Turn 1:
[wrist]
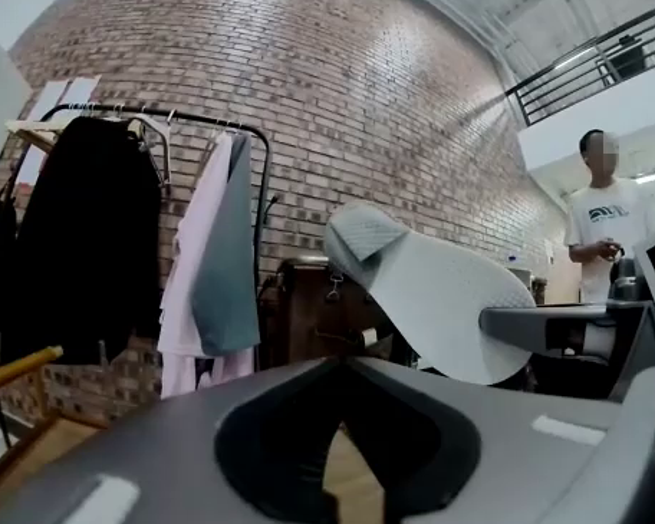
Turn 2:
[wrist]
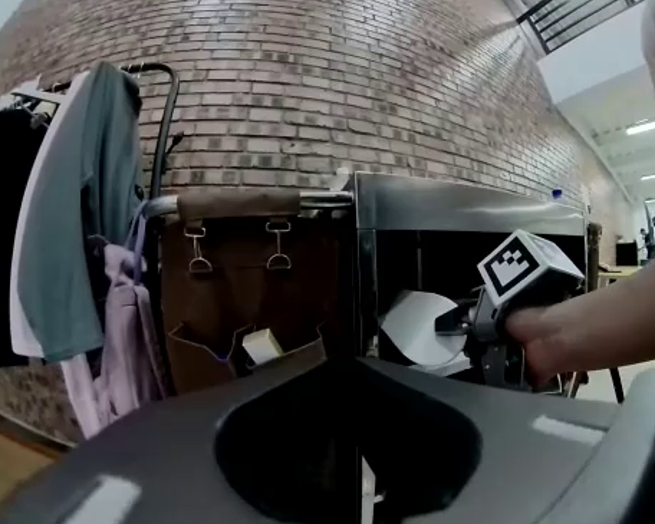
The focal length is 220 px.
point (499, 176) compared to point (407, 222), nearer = point (407, 222)
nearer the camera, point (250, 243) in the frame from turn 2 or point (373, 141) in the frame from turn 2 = point (250, 243) in the frame from turn 2
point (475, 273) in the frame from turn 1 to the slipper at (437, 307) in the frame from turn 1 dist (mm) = 49
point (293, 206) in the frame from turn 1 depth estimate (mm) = 945
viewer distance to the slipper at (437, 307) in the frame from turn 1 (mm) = 195
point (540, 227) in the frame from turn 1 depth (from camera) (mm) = 2025
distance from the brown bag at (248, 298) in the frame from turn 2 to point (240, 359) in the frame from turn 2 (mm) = 80
